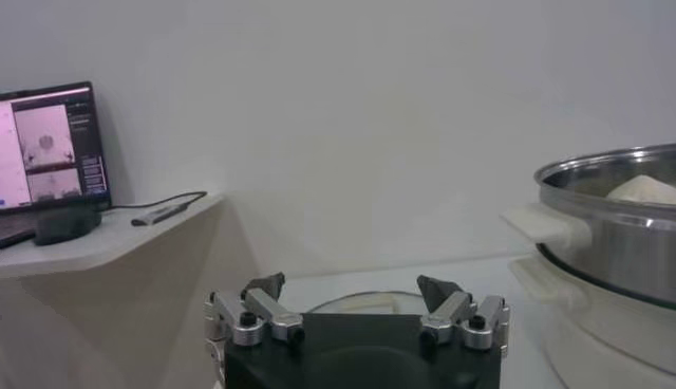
Question: Let me check the distance from the cover at <364, 299> to the point at <43, 249>. Answer in a sentence.
Answer: The real-world distance between the cover at <364, 299> and the point at <43, 249> is approximately 46.3cm.

Question: Of the point at <43, 249> and the cover at <364, 299>, which lies nearer to the camera? Answer in a sentence.
Answer: In the depth comparison of the point at <43, 249> and the cover at <364, 299>, the closer one is the point at <43, 249>.

Question: Could you check which is nearer to the camera, the point at <462, 285> or the point at <594, 282>? Answer in a sentence.
Answer: In this photo, of the point at <462, 285> and the point at <594, 282>, the one closer to the camera is the point at <594, 282>.

Question: Please compare the point at <81, 211> and the point at <169, 281> and say which is nearer to the camera. Answer in a sentence.
Answer: When the point at <81, 211> and the point at <169, 281> are compared by distance to the camera, the closer is the point at <81, 211>.

